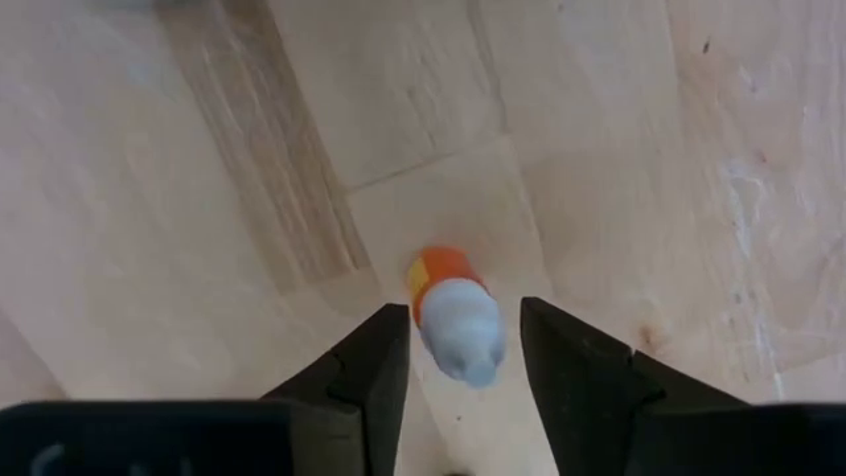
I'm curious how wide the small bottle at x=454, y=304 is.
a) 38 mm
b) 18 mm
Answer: b
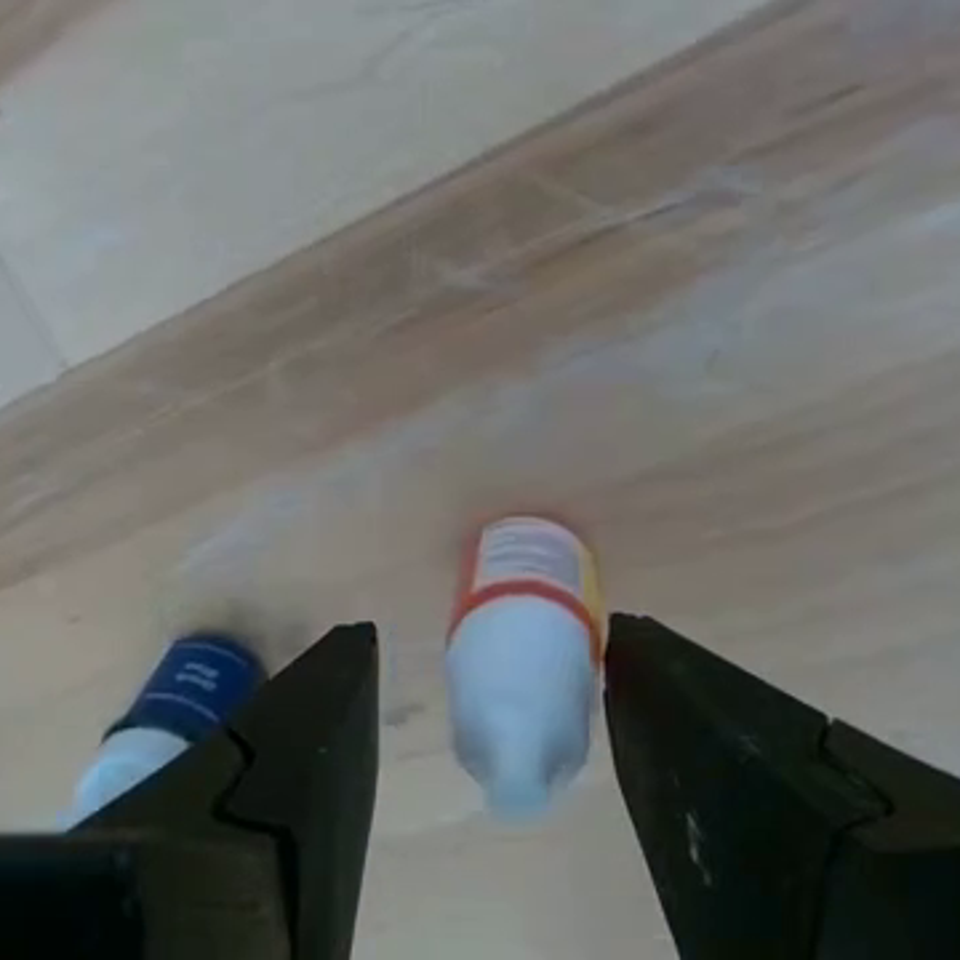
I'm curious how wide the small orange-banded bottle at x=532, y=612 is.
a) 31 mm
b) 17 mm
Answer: b
